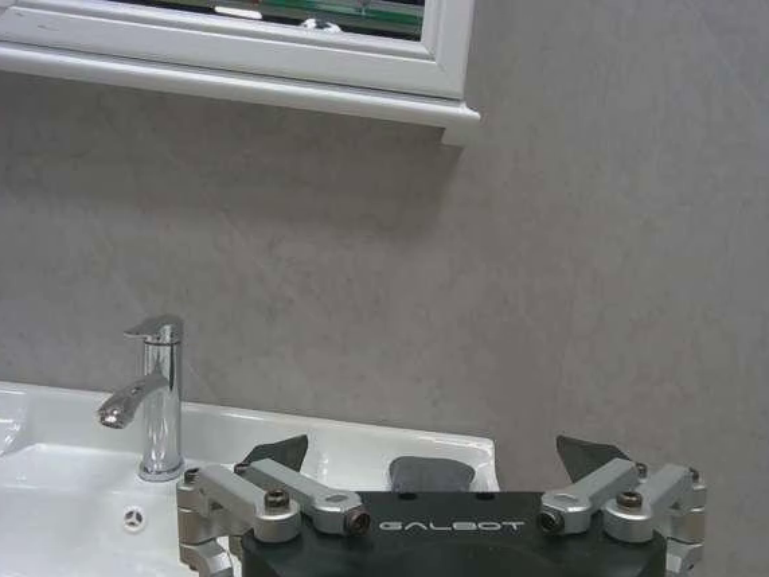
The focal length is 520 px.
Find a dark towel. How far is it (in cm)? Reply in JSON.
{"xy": [434, 472], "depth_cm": 58.3}
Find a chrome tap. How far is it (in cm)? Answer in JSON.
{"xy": [152, 394], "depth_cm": 57.3}
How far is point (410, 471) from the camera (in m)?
0.586
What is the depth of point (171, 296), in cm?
64.3
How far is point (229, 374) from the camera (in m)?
0.662
